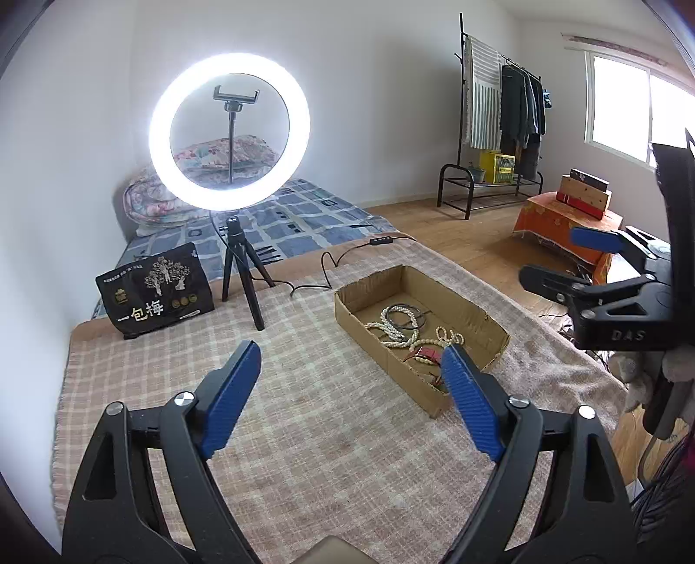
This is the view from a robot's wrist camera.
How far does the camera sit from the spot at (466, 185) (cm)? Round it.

182 cm

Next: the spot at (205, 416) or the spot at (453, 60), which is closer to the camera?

The spot at (205, 416)

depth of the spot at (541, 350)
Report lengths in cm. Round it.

38 cm

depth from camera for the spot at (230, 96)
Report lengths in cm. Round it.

30 cm

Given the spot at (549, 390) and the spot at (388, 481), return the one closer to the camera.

The spot at (388, 481)

